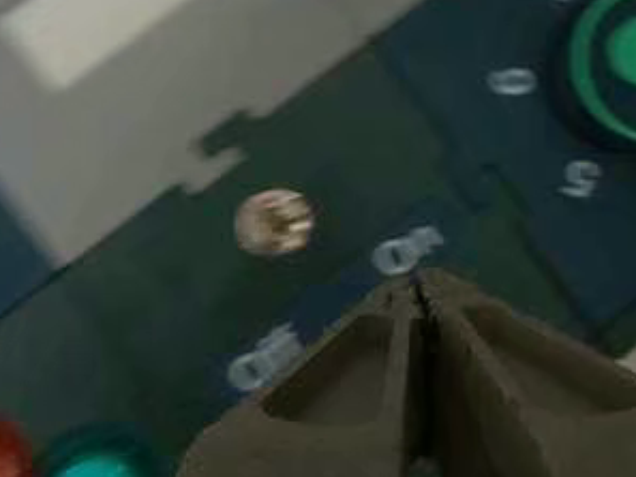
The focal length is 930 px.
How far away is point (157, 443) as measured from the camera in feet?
0.793

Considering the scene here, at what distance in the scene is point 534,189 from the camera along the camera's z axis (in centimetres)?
24.7

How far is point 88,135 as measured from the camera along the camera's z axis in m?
0.240

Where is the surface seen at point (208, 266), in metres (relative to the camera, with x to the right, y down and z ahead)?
(-0.028, 0.007, 0.242)

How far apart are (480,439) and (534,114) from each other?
0.528ft

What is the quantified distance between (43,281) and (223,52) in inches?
2.92

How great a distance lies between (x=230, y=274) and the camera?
242 mm

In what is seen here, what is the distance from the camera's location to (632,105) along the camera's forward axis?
8.98 inches

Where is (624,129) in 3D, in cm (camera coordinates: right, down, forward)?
(7.7, -2.7, 22.8)

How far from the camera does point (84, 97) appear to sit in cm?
23.9

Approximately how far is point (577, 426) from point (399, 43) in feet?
0.568

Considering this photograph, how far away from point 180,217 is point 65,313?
0.123ft

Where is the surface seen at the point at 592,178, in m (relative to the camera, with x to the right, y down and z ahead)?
(0.074, -0.016, 0.248)

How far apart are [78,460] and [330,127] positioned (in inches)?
4.11

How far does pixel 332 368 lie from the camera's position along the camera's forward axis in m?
0.102

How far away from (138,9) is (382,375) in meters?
0.167

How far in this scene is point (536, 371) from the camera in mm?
100

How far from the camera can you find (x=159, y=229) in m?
0.241
